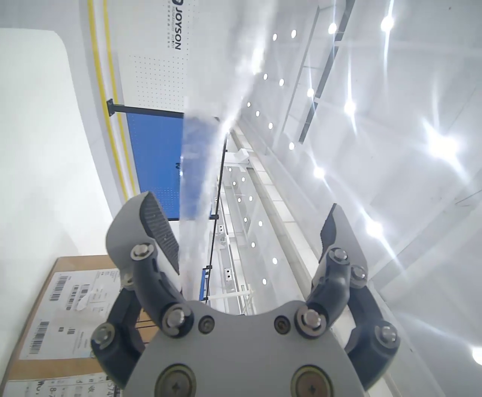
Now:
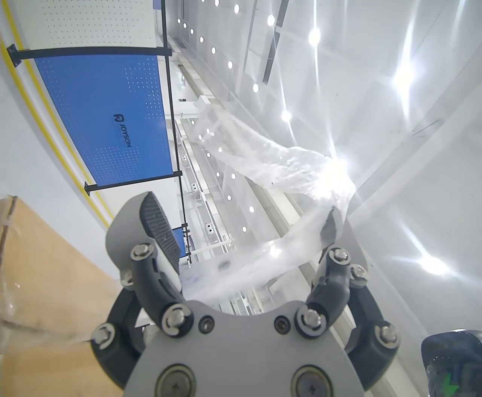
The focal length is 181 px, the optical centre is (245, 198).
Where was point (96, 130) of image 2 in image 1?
[158, 172]
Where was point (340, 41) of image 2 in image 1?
[375, 112]
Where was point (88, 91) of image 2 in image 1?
[160, 143]
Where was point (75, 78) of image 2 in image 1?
[153, 132]
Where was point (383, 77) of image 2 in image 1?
[418, 144]
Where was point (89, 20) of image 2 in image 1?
[173, 93]
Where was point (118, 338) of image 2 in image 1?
on the gripper
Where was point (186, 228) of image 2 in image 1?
[207, 270]
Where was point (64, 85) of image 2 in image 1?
[143, 137]
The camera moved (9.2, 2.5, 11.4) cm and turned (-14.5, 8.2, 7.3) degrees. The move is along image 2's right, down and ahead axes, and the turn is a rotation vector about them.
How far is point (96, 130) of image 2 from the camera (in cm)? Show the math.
Match in image 1: (158, 172)
Lens distortion: too large to triangulate
Depth ≈ 174.6 cm
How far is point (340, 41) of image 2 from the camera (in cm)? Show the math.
Match in image 1: (375, 112)
Lens distortion: too large to triangulate
Depth ≈ 354.0 cm
